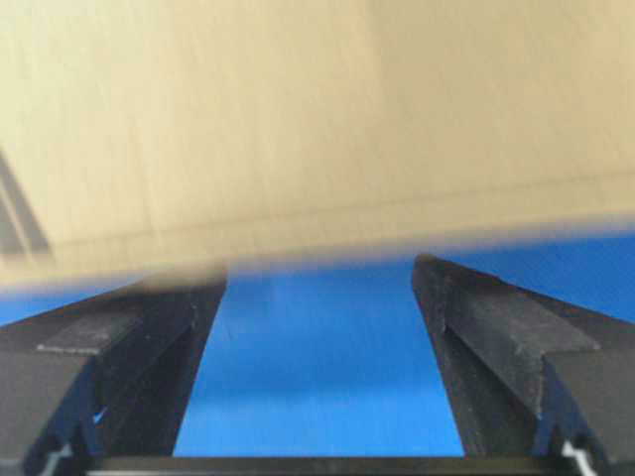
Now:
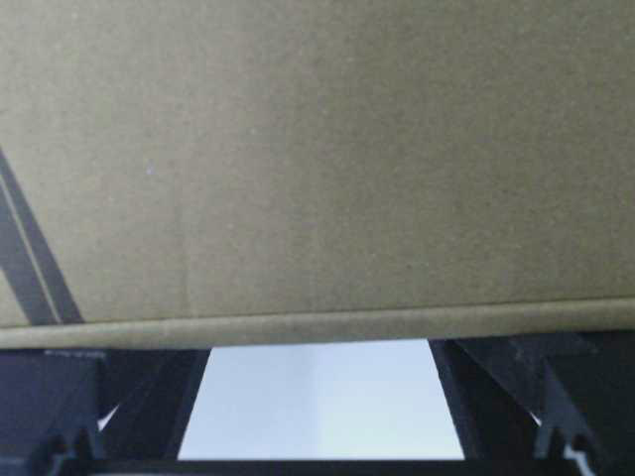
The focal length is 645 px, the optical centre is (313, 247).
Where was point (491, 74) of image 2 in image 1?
out of view
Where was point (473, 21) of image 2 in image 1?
out of view
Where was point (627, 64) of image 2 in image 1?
out of view
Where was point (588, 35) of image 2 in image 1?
out of view
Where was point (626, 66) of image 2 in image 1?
out of view
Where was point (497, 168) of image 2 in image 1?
out of view
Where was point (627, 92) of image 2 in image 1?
out of view
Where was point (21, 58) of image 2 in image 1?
out of view
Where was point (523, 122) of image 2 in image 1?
out of view
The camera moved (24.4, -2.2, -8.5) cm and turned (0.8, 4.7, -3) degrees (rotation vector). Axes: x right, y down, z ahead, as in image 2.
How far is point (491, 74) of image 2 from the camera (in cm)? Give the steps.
Match in image 1: out of view, so can't triangulate
Depth by eye ≈ 8.0 cm
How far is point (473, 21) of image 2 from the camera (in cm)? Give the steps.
Match in image 1: out of view, so can't triangulate
Depth by eye ≈ 7.7 cm
